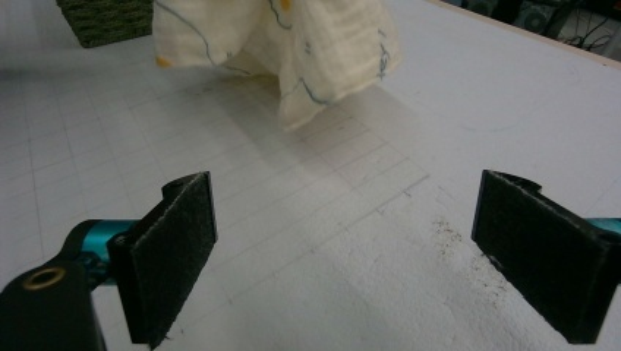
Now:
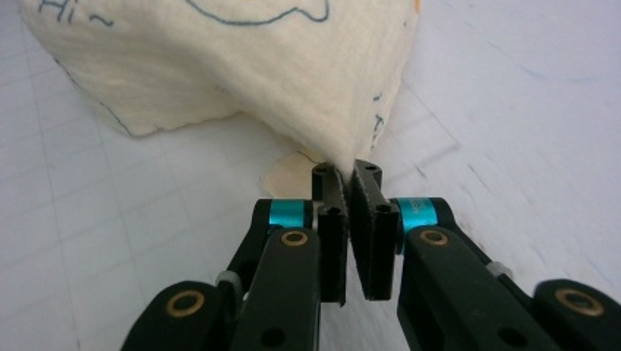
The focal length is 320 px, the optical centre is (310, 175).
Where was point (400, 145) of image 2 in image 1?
[389, 179]
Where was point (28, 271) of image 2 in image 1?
hidden
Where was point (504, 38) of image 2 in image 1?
[443, 109]
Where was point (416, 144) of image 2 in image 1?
[400, 177]
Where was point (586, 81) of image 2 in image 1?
[501, 130]
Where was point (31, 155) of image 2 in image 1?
[122, 210]
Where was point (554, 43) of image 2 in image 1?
[476, 109]
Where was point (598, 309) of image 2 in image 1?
on the gripper
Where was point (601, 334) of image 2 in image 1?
on the gripper
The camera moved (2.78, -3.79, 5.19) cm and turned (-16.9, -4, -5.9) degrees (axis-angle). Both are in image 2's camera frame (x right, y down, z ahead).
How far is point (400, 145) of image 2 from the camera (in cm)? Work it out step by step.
In image 1: (389, 179)
Lens distortion: small
With the camera's turn undone = (389, 179) rotated by (16.9, 4, 5.9) degrees = (421, 91)
Shift in y = 91 − 145 = -54 px
Pixels from centre = 91 − 175 = -84 px
Depth = (focal length × move down − pixels from centre × move ahead) ÷ shift = (320 × (-3.79) − (-84) × 5.19) ÷ (-54) = (-1212.8 − (-435.96)) ÷ (-54) = -776.84 ÷ (-54) = 14.4 cm
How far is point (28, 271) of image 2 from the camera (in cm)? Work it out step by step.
In image 1: hidden, so can't triangulate
Depth ≈ 12.0 cm
